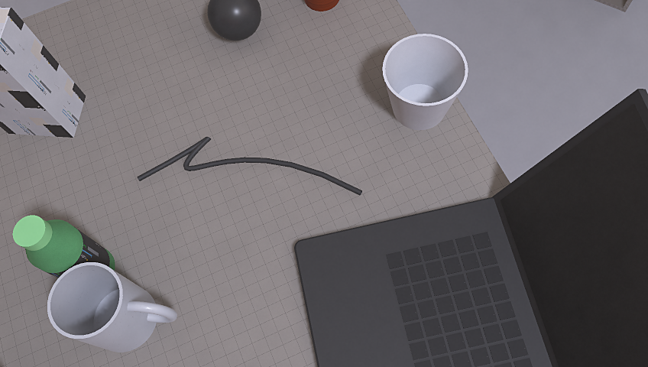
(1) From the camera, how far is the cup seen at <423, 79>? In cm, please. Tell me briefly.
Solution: Approximately 71.8 centimetres.
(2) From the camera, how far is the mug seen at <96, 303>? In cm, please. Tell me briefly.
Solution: Approximately 64.4 centimetres.
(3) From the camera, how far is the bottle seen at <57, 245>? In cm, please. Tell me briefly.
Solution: Approximately 56.3 centimetres.
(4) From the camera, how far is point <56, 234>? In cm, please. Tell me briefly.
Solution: Approximately 56.2 centimetres.
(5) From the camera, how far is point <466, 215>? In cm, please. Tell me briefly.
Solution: Approximately 65.0 centimetres.
